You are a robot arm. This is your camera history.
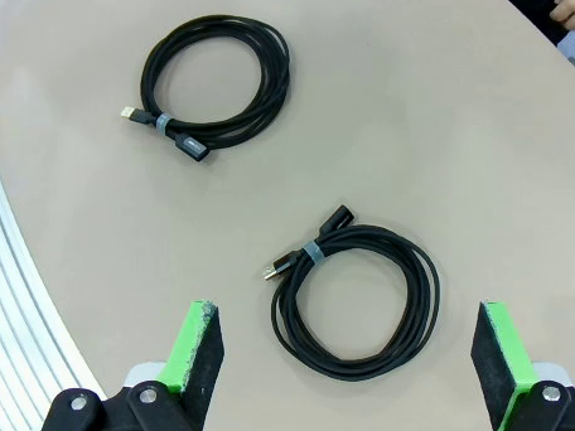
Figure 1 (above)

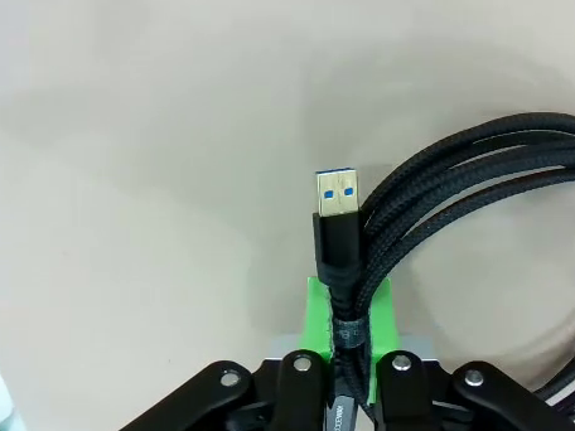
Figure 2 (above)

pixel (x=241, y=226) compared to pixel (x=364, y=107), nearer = pixel (x=364, y=107)
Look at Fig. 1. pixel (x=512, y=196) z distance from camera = 15.8in
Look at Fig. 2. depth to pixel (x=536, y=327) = 6.8in
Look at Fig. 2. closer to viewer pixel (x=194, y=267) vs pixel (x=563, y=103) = pixel (x=563, y=103)
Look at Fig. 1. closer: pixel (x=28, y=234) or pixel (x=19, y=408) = pixel (x=28, y=234)
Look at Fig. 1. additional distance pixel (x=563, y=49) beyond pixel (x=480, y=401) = 39.0in
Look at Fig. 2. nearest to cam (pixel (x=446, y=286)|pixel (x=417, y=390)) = pixel (x=417, y=390)
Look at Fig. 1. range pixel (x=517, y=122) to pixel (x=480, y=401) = 10.9in
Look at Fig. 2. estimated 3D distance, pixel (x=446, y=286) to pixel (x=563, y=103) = 3.3in
